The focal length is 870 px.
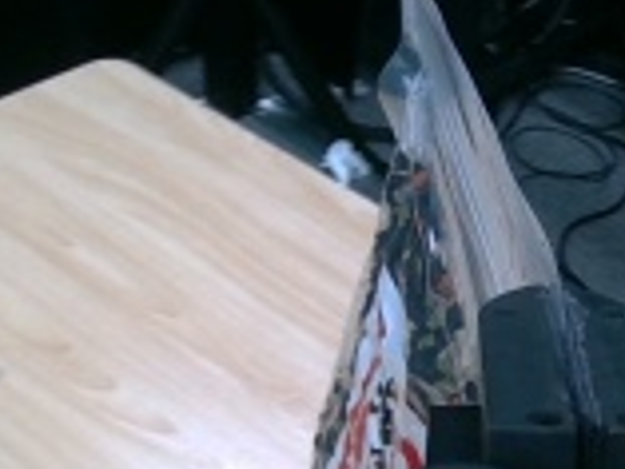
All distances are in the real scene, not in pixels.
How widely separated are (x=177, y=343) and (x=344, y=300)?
107 mm

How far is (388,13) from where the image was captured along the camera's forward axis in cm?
162.4

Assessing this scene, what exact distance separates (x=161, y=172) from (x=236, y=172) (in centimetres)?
5.3

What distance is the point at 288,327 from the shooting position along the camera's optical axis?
550mm

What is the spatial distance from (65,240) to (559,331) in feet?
1.795

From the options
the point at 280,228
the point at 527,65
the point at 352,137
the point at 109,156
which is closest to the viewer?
the point at 280,228

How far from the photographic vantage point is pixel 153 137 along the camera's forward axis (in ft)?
2.295

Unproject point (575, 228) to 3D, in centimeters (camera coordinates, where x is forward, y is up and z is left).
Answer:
(155.4, 1.4, -48.4)

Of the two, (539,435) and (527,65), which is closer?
(539,435)

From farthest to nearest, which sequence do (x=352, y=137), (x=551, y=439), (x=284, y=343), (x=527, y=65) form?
(x=527, y=65) > (x=352, y=137) > (x=284, y=343) > (x=551, y=439)

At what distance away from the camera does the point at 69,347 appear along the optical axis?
1.767ft

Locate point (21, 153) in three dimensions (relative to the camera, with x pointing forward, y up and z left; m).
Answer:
(0.681, 0.056, 0.203)

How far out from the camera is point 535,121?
1.805 m

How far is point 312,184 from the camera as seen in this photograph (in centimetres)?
65.9

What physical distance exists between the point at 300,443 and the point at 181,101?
349 millimetres

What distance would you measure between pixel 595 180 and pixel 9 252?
1.305 meters

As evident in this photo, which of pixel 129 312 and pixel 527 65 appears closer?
pixel 129 312

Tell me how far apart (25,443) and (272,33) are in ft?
4.189

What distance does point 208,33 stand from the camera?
1.658 meters

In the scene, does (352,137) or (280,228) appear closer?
(280,228)

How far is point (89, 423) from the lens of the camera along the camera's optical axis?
0.497 m

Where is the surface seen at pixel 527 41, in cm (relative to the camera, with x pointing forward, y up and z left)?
(185.2, 41.4, -46.2)

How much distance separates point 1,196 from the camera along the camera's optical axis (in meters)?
0.645
